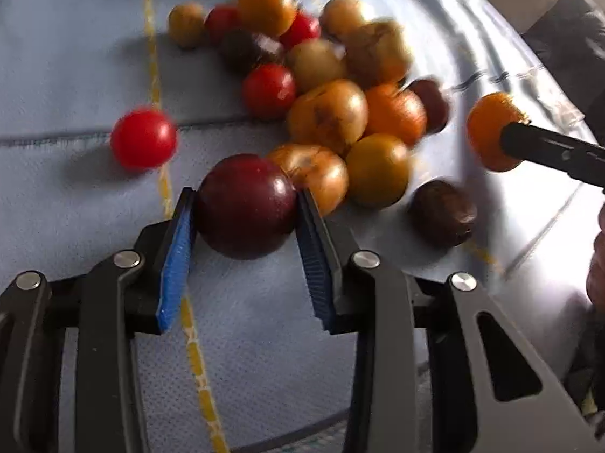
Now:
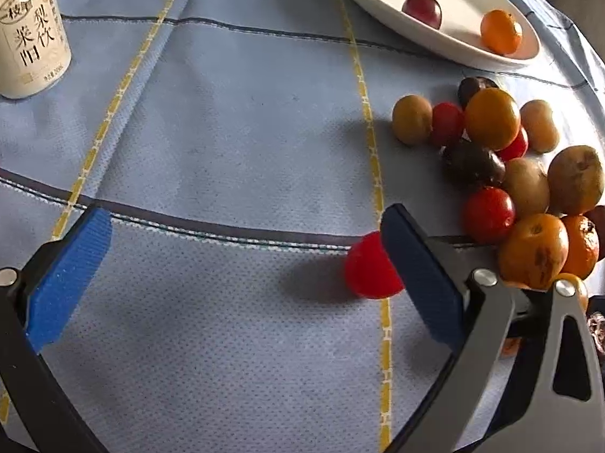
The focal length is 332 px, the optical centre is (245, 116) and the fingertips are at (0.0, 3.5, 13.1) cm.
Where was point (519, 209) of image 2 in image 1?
[302, 82]
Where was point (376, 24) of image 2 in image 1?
out of view
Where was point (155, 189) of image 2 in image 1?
out of view
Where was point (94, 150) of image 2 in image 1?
out of view
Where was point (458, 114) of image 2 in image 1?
[231, 12]
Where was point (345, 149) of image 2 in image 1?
[129, 60]
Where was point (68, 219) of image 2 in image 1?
out of view
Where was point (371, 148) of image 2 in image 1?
[152, 55]
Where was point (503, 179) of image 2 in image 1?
[280, 58]
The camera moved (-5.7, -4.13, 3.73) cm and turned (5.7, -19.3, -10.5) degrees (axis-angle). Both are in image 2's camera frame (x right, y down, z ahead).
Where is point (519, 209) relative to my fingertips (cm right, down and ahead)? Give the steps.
Match in image 1: (302, 82)
Lens distortion: too large to triangulate
Depth by eye: about 13.8 cm
Right of the camera: about 16.0 cm
Down from the camera: about 5.5 cm
From the fingertips = (right, down, depth) - fingertips = (16.0, 5.5, 13.8) - (0.0, 3.5, 13.1) = (16.0, 2.0, 0.7) cm
If I closed now, would that point be between the fingertips? no
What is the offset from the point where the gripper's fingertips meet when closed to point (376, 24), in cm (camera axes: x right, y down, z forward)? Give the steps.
Match in image 1: out of view, so can't triangulate
Depth by eye: about 28.0 cm
Right of the camera: about 12.1 cm
Down from the camera: about -8.4 cm
From the fingertips = (right, down, depth) - fingertips = (12.1, -8.4, 28.0) - (0.0, 3.5, 13.1) = (12.1, -11.9, 14.9) cm
If I closed now, would that point be between the fingertips? no
